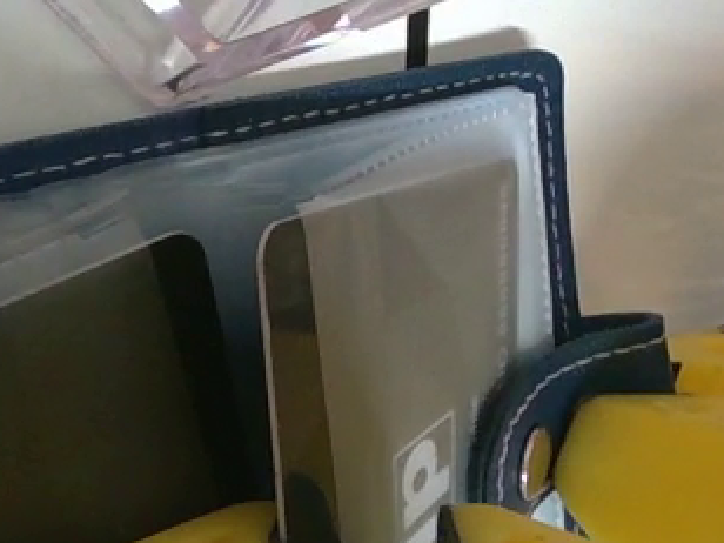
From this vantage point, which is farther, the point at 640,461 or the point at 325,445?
the point at 640,461

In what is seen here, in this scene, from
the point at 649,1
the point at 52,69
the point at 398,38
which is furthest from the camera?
the point at 649,1

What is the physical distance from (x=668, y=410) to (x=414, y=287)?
3.9cm

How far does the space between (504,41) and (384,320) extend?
50 millimetres

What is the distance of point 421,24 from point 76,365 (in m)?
0.060

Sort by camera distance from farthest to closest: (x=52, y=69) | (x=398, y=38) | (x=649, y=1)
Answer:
(x=649, y=1) > (x=398, y=38) > (x=52, y=69)

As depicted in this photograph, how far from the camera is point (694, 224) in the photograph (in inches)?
6.80

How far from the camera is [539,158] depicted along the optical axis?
12.6cm

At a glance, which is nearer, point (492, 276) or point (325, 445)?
point (325, 445)

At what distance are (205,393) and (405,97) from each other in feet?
0.135

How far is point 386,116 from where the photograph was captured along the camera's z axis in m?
0.108

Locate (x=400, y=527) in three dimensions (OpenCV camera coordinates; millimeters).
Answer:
(4, 28, 104)

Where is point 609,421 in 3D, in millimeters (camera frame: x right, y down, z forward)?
(32, 19, 123)

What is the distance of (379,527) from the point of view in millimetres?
100

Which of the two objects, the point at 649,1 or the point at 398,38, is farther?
the point at 649,1

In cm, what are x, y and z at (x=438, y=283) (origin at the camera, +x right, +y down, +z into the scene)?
(0.9, 0.1, 10.9)

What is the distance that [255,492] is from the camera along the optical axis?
0.106m

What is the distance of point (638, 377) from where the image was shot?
0.437ft

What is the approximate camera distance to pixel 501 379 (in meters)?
0.122

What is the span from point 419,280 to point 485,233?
1.6cm

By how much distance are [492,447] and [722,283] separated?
0.090 metres

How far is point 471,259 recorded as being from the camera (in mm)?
115

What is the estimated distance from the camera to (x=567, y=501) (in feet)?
0.418
